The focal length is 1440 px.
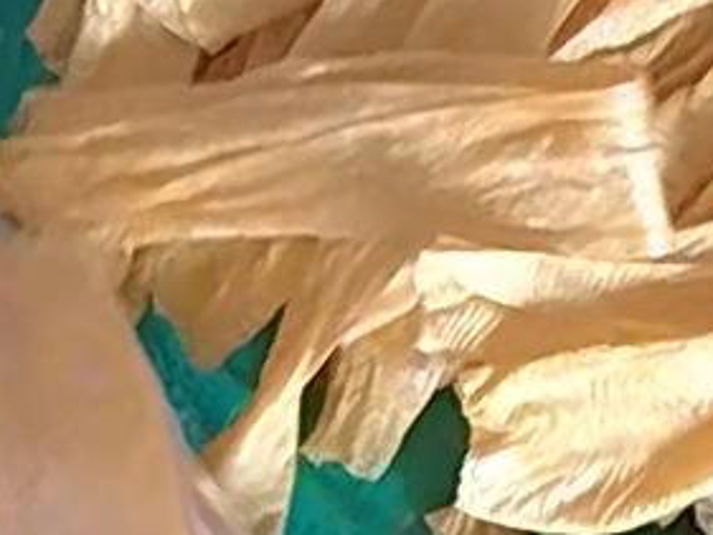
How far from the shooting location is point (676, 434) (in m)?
0.561

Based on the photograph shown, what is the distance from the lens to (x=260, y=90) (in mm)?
626

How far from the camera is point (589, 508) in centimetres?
56.6

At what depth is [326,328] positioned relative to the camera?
622mm

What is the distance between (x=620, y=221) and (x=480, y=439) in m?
0.097

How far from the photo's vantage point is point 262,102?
0.624 metres

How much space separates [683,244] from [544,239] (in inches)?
2.00

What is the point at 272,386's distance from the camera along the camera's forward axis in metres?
0.634

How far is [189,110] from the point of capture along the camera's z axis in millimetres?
644

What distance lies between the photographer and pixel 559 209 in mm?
562

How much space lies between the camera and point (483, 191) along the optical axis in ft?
1.886

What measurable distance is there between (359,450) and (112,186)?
17.2 centimetres

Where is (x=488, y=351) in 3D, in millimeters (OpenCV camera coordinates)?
(50, 32, 571)

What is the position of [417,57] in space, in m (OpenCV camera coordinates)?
(0.025, -0.086, 0.588)

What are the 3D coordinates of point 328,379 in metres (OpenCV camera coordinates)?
(-0.014, 0.053, 0.701)

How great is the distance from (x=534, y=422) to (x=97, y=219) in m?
0.230

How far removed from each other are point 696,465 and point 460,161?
14.3 cm

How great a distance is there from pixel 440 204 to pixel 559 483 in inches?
4.57
